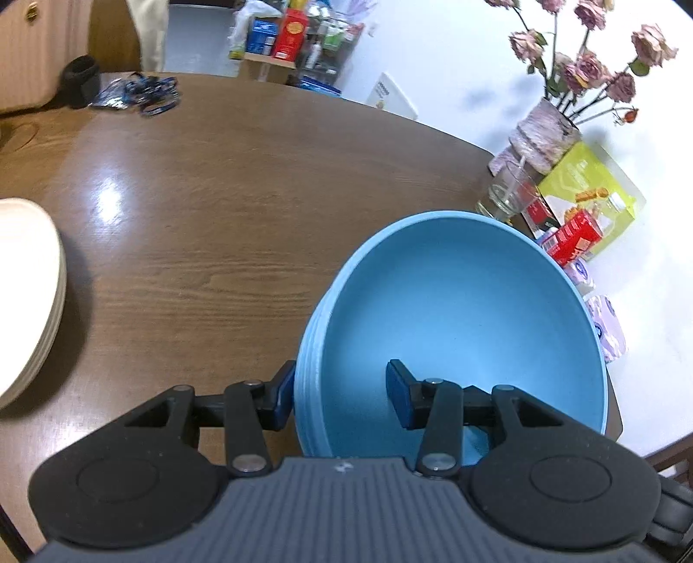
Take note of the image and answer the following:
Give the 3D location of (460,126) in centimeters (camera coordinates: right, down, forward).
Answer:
(38.2, -54.6, 93.8)

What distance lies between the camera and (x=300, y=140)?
1.471 ft

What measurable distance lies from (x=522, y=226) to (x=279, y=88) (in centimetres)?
58.1

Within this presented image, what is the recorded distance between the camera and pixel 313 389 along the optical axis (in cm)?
9.5

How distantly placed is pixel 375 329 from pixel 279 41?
6.269ft

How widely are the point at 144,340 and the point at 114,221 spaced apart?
0.448 ft

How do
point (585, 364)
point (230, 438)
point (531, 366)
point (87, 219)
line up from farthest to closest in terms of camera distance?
point (87, 219)
point (531, 366)
point (585, 364)
point (230, 438)

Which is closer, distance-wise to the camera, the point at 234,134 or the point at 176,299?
the point at 176,299

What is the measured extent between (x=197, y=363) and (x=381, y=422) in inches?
6.52

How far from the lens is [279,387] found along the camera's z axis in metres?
0.109

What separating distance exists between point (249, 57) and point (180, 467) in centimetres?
196.4

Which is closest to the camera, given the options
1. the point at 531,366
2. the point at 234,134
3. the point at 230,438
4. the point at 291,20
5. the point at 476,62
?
the point at 230,438

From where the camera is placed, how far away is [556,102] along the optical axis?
517mm

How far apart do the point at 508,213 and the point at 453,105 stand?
0.676 metres

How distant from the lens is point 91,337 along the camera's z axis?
20.5 centimetres

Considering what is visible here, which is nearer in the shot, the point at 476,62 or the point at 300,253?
the point at 300,253

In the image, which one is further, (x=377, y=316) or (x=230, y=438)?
(x=377, y=316)

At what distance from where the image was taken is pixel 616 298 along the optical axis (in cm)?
51.6

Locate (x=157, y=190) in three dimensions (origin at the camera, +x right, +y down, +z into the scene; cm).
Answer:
(-20.9, -10.9, 30.2)

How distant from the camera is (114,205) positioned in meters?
0.270

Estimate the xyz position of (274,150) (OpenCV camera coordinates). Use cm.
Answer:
(-9.9, -19.2, 41.2)

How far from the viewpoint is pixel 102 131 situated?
12.06 inches

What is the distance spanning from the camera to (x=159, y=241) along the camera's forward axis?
275mm
